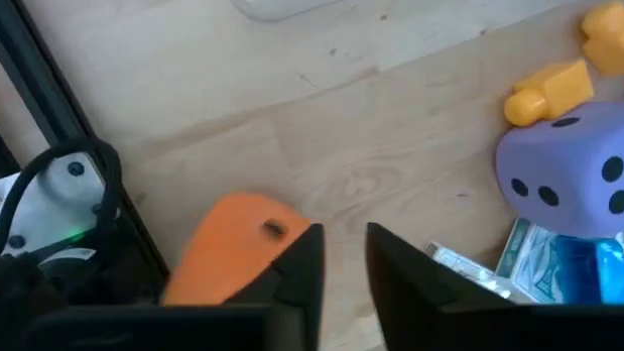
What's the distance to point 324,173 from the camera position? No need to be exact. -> about 262 millimetres
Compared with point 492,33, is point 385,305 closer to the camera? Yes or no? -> yes
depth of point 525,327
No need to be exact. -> about 35 millimetres
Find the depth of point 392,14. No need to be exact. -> about 240 millimetres
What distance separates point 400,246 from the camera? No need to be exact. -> about 85 millimetres
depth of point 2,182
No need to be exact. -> about 189 millimetres
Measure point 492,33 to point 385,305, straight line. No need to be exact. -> about 254 millimetres
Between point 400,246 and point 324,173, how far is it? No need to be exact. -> about 178 millimetres
